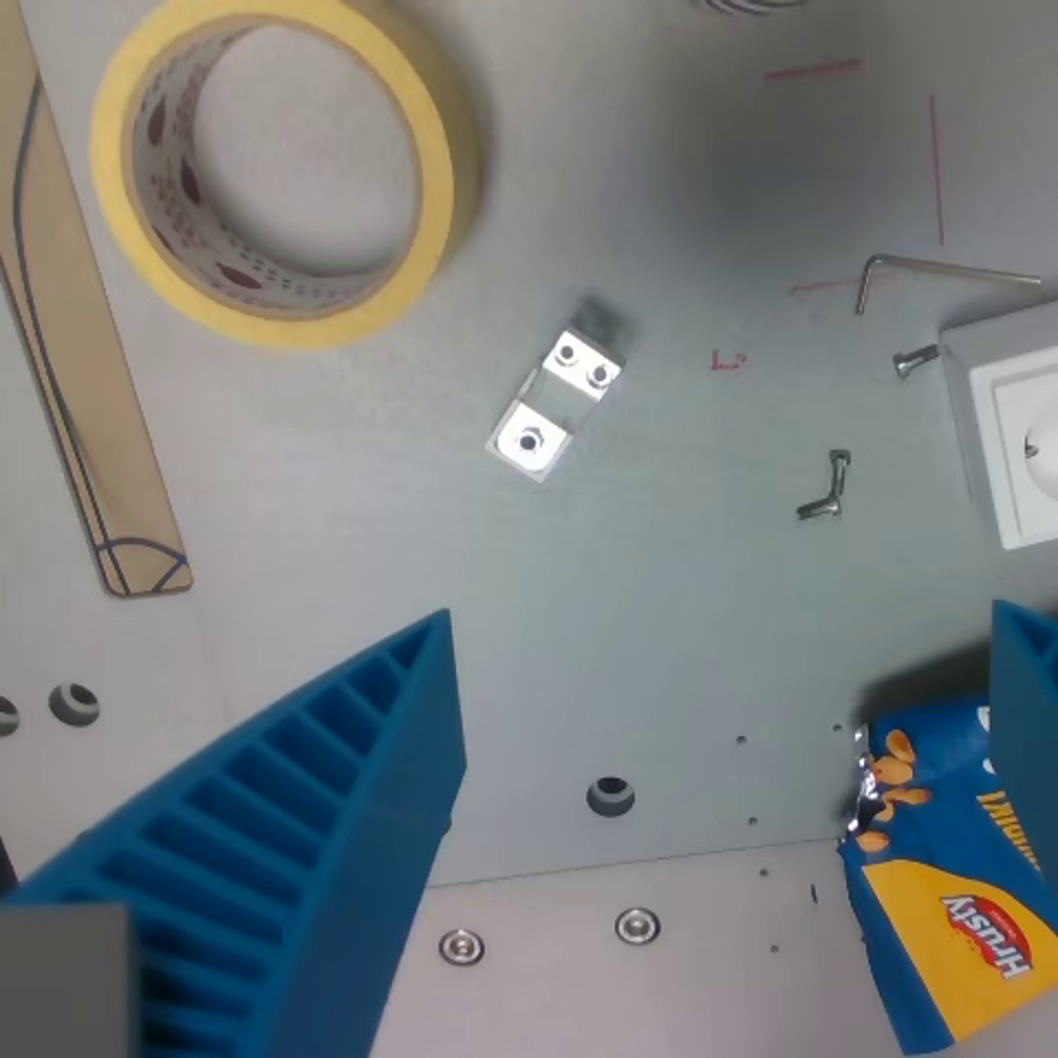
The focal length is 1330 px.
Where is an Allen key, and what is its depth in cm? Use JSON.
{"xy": [988, 274], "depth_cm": 43.1}
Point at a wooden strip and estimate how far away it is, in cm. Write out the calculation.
Position in the image: (78, 375)
Endpoints: (17, 319), (103, 293)
Size in the image = √((103 − 17)² + (319 − 293)²) = 90 px
True size ≈ 3.0 cm
Distance = focal length × true size ÷ size in the image = 1330 × 3.0 ÷ 90 = 44.3 cm
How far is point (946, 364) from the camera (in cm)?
43.3
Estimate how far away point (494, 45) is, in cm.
40.2
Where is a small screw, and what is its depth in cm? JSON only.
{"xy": [836, 474], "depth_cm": 45.4}
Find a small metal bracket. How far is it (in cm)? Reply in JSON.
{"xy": [556, 404], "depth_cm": 41.9}
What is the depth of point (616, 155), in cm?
41.5
